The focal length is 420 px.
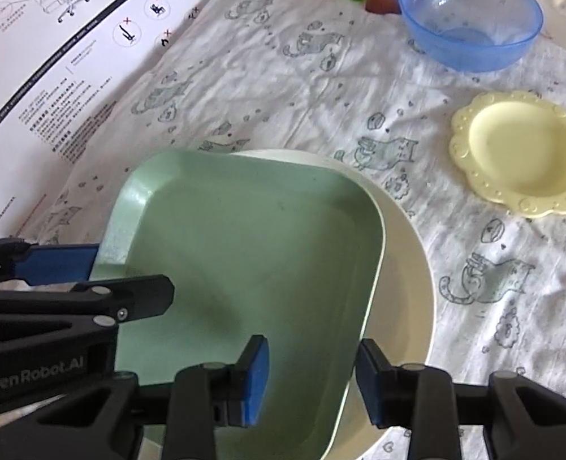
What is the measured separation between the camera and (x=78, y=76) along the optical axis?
0.365 m

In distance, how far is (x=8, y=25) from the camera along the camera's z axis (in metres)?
0.322

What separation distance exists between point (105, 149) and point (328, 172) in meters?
0.227

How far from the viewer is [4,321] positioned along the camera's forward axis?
102 millimetres

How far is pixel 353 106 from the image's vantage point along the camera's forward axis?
275 mm

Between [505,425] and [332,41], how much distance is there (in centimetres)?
31.7

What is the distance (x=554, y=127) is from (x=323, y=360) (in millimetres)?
213

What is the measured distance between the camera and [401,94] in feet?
0.882

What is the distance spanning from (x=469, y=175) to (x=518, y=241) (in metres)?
0.048

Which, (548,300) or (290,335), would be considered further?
(548,300)

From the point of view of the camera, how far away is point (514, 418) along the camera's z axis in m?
0.064

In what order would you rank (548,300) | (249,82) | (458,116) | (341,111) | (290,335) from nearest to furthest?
1. (290,335)
2. (548,300)
3. (458,116)
4. (341,111)
5. (249,82)

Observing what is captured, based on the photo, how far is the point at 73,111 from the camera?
36.4 centimetres

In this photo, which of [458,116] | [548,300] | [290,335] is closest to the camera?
[290,335]

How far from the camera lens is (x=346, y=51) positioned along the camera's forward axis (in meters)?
0.307

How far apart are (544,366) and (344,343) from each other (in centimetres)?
10.9

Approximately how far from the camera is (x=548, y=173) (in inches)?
8.51

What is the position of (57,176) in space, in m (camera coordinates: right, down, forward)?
(-0.216, -0.052, 0.359)

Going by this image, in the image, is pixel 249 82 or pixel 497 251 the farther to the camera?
pixel 249 82

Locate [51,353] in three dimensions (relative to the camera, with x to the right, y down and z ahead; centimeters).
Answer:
(-6.5, 3.4, 10.1)

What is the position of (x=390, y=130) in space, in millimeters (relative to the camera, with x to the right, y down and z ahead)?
(68, -64, 258)

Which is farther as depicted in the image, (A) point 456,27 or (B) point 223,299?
(A) point 456,27

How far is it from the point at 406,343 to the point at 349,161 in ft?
0.400
